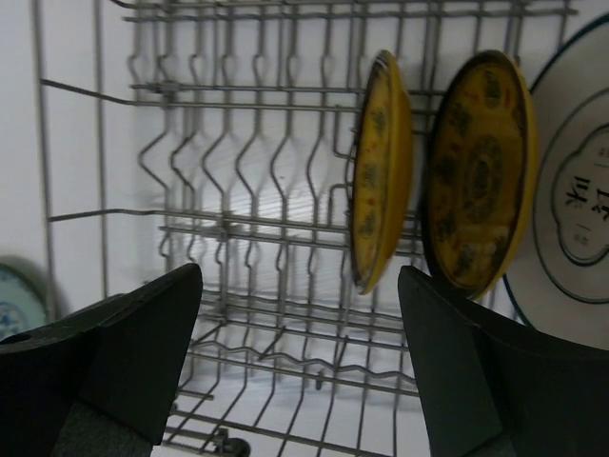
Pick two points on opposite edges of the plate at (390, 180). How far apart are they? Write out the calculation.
Actual span ≈ 12.9 cm
Edges: (373, 287), (391, 54)
Span in pixels = √((391 − 373)² + (287 − 54)²) = 234 px
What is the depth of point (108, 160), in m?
0.368
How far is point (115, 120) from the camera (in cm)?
35.9
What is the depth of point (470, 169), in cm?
24.9
